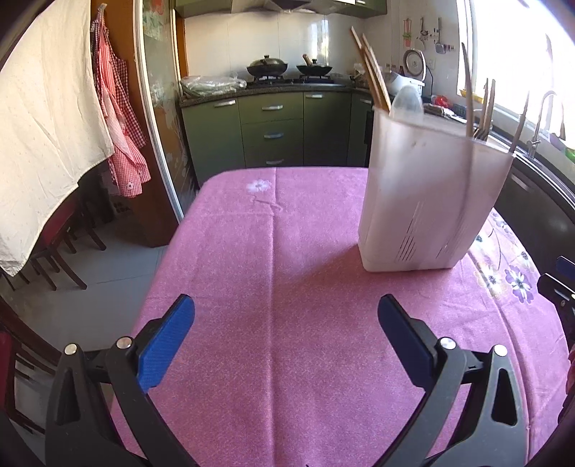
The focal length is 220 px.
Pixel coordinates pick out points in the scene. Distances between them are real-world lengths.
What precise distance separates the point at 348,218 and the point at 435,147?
17.9 centimetres

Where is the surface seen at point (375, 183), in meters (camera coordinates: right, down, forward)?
(0.076, -0.045, 0.174)

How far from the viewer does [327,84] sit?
136.9cm

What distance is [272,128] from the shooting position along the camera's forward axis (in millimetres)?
1501

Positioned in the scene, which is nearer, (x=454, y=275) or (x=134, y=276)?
(x=454, y=275)

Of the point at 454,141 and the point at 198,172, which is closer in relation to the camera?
the point at 454,141

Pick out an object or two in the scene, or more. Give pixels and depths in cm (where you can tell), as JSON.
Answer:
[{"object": "pink tablecloth", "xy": [273, 287], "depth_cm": 21.7}, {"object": "white plastic utensil holder", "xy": [423, 193], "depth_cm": 14.8}, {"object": "cream cloth", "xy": [42, 119]}]

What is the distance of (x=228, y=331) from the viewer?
18.1 centimetres

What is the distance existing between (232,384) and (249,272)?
0.390ft

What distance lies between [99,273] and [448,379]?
174.9 cm

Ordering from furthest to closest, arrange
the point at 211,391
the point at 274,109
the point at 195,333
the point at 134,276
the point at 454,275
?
the point at 274,109
the point at 134,276
the point at 454,275
the point at 195,333
the point at 211,391

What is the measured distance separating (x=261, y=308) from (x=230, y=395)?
0.09m

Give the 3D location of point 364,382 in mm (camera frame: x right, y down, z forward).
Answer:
(63, 117, 140)

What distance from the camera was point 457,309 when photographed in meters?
0.17

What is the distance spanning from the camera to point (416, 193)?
0.489 feet

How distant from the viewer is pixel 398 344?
0.08m

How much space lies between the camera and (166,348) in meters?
0.08

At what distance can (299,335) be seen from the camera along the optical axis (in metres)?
0.18
